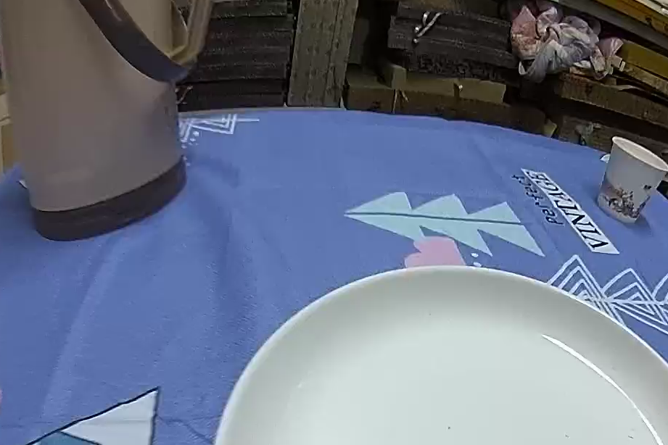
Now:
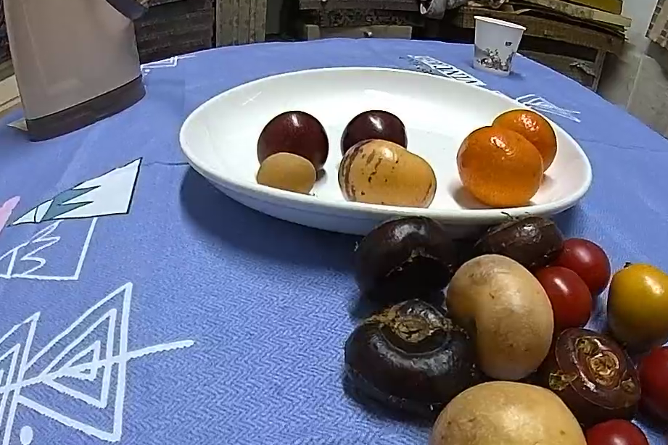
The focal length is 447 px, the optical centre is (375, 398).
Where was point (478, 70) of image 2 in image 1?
[601, 210]
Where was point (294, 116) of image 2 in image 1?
out of view
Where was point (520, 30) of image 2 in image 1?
[664, 173]
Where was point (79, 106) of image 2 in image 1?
[91, 207]
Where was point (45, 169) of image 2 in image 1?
[37, 331]
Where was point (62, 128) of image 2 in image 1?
[74, 231]
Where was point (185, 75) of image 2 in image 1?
[240, 158]
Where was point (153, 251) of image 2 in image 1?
out of view
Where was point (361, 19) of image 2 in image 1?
[453, 69]
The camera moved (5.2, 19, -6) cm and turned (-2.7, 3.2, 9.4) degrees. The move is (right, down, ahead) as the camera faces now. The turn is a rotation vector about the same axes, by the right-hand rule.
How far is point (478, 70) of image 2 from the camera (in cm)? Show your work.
In image 1: (601, 210)
Lens distortion: too large to triangulate
Estimated depth ≈ 48.5 cm
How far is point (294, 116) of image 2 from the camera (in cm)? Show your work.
In image 1: out of view, so can't triangulate
Estimated depth ≈ 20.3 cm
